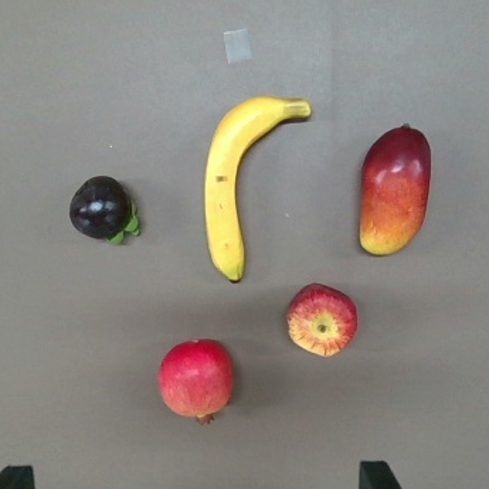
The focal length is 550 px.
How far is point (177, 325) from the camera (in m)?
0.599
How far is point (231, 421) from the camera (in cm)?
61.5
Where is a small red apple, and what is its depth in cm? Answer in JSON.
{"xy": [321, 311], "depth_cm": 51.8}
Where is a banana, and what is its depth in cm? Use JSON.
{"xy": [254, 116], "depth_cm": 52.1}
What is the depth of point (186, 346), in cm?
55.7
